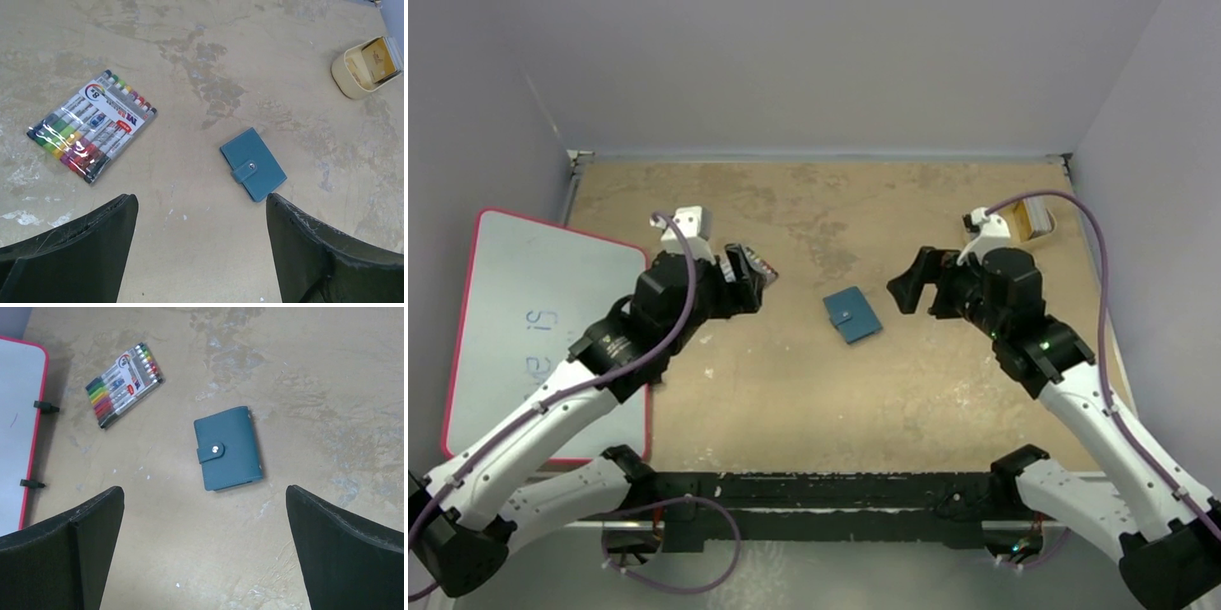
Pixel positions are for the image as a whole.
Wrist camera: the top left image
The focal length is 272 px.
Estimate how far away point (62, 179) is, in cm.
34.1
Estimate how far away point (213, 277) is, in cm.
37.6
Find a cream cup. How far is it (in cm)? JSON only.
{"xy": [347, 72], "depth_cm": 54.8}
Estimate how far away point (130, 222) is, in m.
0.135
